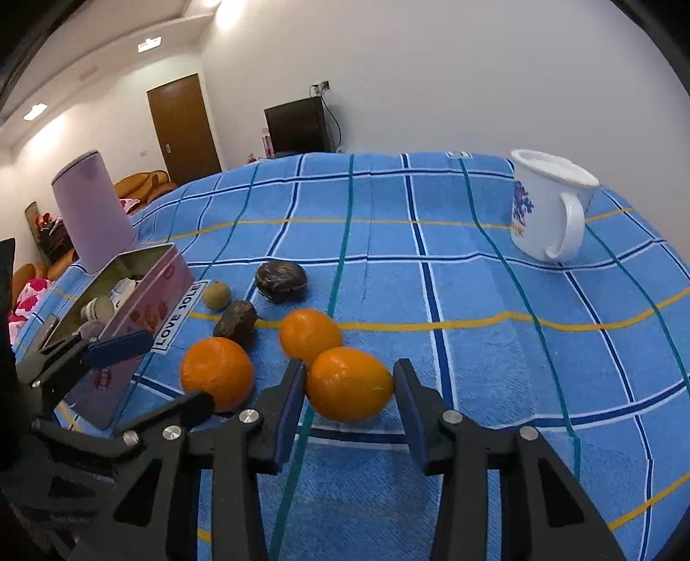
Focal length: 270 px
[INFO] estimated depth of pixel (246, 89): 79.1 inches
[INFO] pixel (331, 452) distance to camera: 4.7 inches
[INFO] farther one between pixel (381, 417) and pixel (236, 232): pixel (236, 232)
[INFO] sensor-to-pixel (213, 292) distance: 8.2 inches
